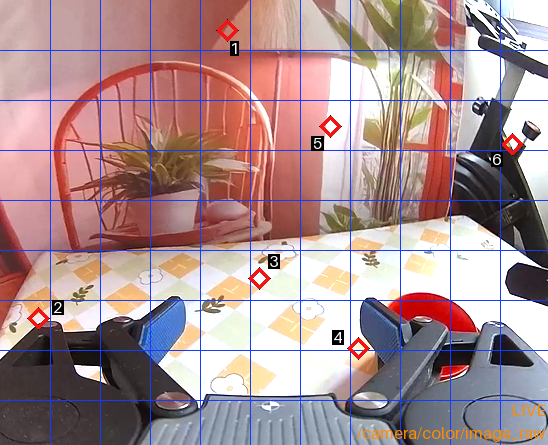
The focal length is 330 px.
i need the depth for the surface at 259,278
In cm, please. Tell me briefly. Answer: Depth: 52.2cm.
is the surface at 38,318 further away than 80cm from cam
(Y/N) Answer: N
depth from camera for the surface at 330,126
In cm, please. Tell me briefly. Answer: Looks like 65.8cm.
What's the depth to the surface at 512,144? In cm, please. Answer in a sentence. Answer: I'd say 77.0cm.
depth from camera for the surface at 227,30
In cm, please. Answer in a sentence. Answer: The depth is 48.5cm.
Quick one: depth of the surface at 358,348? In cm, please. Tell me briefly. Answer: Approximately 40.0cm.
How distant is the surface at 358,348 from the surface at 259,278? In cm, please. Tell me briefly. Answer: About 19.4cm, straight-line.
